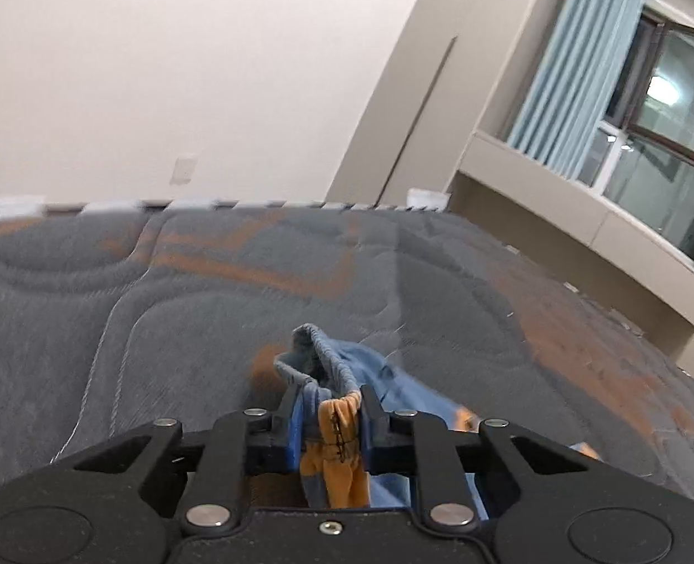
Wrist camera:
camera proximity the mattress located at 49,329 vs the spot at pixel 445,497: spot at pixel 445,497
larger camera distance the spot at pixel 654,157 or the spot at pixel 634,335: spot at pixel 654,157
closer to viewer the spot at pixel 25,64 vs the spot at pixel 224,194: spot at pixel 25,64
closer to camera (the spot at pixel 241,422 vs the spot at pixel 490,249): spot at pixel 241,422
Distance (the spot at pixel 445,497, the mattress located at 49,329) (cm): 21.1
real distance the spot at pixel 224,194 to the spot at pixel 654,157 (cm): 244.0
